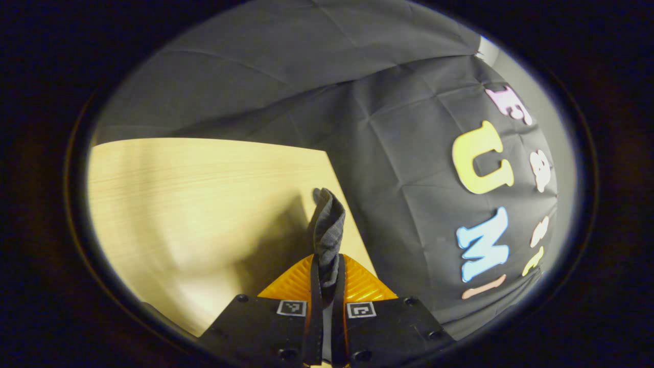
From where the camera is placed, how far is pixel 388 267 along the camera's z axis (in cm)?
59.4

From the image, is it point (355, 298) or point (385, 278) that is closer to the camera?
point (355, 298)

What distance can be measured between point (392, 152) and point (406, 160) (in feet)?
0.22

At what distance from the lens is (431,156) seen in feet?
1.70

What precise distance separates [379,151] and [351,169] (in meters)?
0.14

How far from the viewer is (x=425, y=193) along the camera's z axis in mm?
531

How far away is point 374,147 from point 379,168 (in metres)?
0.10

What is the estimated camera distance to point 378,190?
2.020 ft

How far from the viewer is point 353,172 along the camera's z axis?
666 mm

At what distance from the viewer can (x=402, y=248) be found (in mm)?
567

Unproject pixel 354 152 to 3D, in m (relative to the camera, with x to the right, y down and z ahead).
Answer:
(0.110, -0.165, 0.660)

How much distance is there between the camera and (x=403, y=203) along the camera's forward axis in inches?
22.44

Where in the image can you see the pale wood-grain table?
(194, 194)

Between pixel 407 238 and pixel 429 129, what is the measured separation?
0.50 m

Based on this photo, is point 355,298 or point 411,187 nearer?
point 355,298

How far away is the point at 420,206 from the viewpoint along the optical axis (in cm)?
54.0

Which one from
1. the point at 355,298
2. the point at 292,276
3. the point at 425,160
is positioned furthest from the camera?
the point at 425,160

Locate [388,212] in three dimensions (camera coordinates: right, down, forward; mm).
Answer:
(234, 109, 595)
